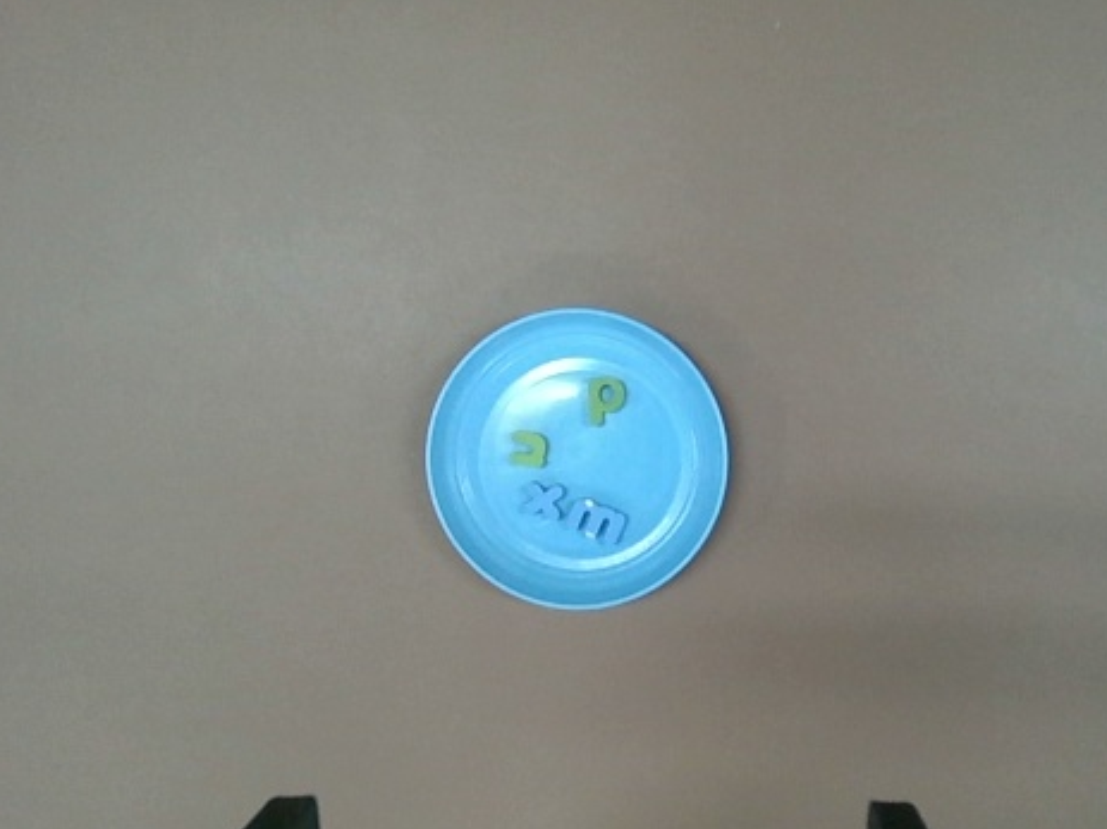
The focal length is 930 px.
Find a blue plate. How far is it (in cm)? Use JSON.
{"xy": [577, 445], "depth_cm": 63.0}
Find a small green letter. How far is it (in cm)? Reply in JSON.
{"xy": [608, 392], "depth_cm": 62.4}
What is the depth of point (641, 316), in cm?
62.4
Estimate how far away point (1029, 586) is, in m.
0.649
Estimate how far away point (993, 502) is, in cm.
64.1
